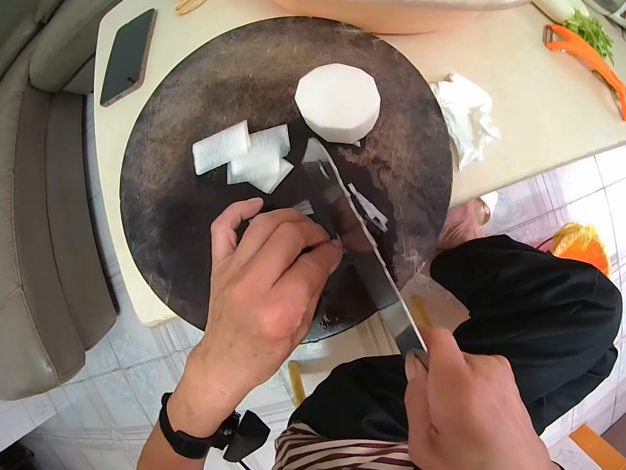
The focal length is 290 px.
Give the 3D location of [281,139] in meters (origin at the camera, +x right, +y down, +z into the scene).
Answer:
(-0.025, -0.075, 0.217)

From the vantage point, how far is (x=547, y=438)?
639mm

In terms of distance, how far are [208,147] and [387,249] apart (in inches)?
6.65

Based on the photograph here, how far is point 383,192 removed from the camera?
0.218 meters

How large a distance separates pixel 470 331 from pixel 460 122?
0.793 feet

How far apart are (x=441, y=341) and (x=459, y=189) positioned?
169mm

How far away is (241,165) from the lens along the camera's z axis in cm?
22.3

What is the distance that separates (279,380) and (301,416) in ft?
1.532

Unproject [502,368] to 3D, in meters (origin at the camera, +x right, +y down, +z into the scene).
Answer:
(0.101, 0.069, 0.118)

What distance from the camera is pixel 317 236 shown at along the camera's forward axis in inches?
7.58

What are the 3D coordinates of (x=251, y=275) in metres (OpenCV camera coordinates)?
(-0.035, 0.023, 0.161)

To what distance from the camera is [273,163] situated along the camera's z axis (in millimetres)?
219

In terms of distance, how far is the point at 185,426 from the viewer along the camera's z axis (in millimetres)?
183

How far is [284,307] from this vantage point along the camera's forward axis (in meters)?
0.153

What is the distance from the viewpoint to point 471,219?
481 millimetres

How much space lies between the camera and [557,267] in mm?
232

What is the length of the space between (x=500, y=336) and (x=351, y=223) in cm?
19.4
